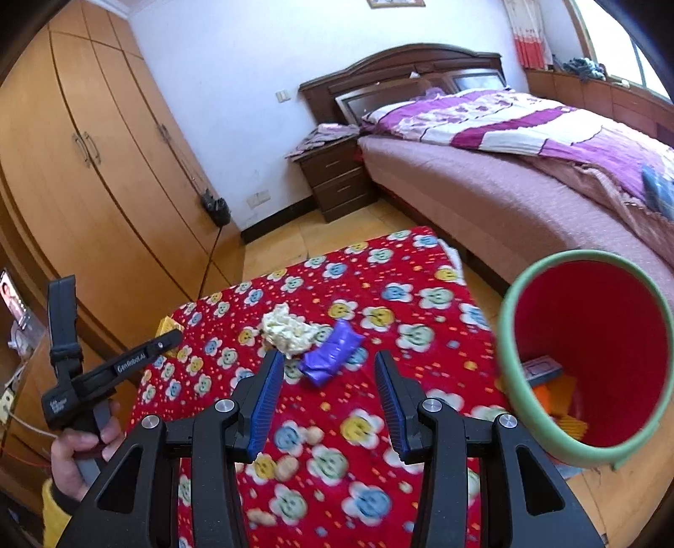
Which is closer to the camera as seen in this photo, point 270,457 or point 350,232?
point 270,457

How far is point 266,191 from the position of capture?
187.1 cm

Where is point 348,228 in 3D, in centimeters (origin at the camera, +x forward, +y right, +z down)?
(164.5, 10.9, -38.7)

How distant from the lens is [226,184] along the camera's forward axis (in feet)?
5.76

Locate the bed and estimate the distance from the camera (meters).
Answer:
[506, 198], 0.578 meters

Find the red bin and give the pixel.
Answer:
[590, 363]

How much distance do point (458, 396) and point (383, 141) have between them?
1462 millimetres

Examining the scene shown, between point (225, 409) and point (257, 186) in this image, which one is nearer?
point (225, 409)

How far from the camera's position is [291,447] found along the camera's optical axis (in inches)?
8.62

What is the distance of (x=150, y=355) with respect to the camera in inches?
7.09

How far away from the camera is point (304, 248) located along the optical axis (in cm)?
166.8

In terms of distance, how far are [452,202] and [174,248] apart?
111.3 cm

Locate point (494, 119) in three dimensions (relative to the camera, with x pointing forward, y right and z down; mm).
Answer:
(957, 867, -895)

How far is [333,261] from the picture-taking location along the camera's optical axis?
16.60 inches

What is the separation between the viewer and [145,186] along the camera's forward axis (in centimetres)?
82.5

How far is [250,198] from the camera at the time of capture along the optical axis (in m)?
1.88

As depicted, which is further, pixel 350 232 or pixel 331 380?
pixel 350 232

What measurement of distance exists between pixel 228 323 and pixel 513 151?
0.98 metres

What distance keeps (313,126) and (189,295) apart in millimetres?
1502
